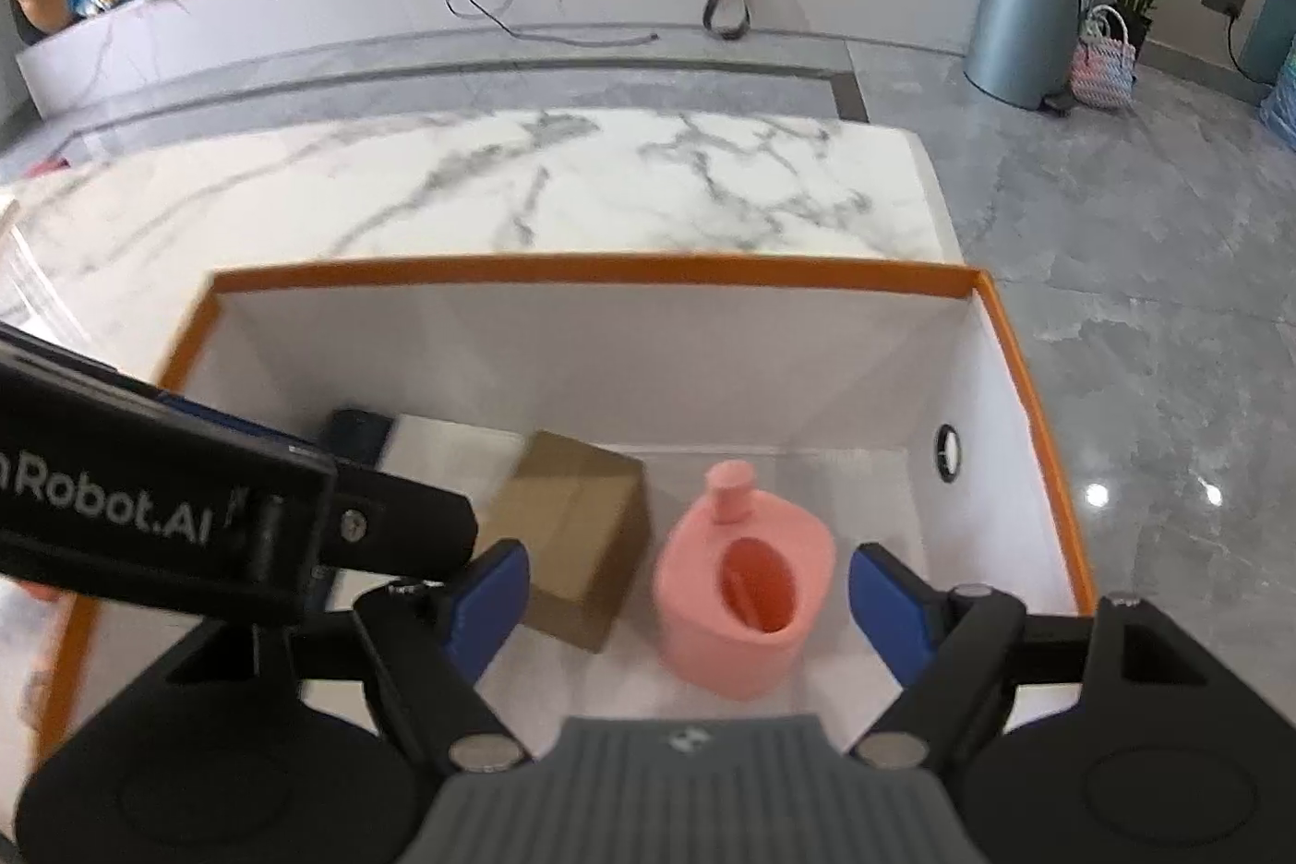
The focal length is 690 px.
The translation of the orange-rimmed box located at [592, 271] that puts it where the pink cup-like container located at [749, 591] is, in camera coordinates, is 52 mm right, 105 mm down and 13 mm back.
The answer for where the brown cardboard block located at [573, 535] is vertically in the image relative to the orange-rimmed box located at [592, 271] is down.
